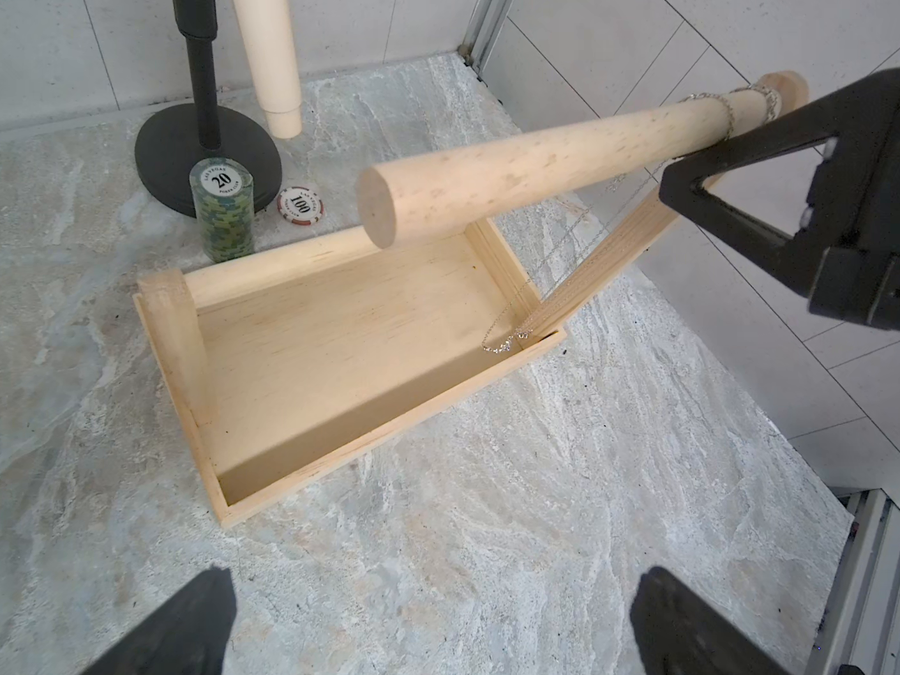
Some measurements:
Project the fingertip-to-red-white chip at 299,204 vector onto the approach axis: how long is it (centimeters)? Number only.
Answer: 32.5
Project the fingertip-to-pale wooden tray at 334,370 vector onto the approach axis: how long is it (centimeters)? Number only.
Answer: 22.2
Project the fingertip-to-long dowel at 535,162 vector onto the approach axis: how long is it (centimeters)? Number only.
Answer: 7.5
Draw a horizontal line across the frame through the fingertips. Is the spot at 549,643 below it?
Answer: yes
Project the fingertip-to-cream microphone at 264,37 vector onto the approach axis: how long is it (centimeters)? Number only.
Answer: 24.2
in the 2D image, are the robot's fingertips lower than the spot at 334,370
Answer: yes
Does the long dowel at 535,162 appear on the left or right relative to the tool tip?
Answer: right
